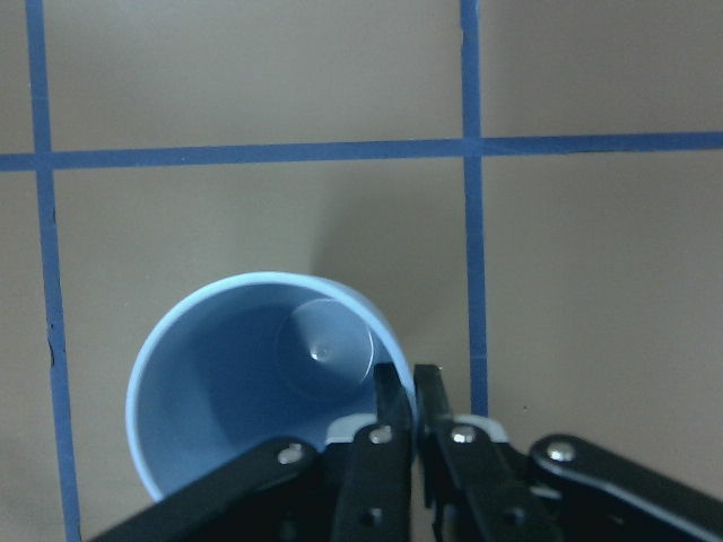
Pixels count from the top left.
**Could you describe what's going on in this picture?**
A black gripper is reaching in from the bottom of the view, with its two jaws on either side of the rim of a blue cup. The cup is seen from above, so its inside is visible. Beneath it is a plain greyish-beige surface marked with a grid of blue lines that look like tape.

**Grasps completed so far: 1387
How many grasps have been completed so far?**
1387 grasps

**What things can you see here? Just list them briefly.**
A blue cup, a black gripper with metal screws, and a pale surface with blue grid lines.

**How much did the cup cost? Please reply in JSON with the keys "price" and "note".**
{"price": null, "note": "The photo doesn't show what the cup cost, so I can't tell."}

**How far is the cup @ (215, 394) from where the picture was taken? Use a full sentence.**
The camera's distance to the cup @ (215, 394) comes out to 0.185 m.

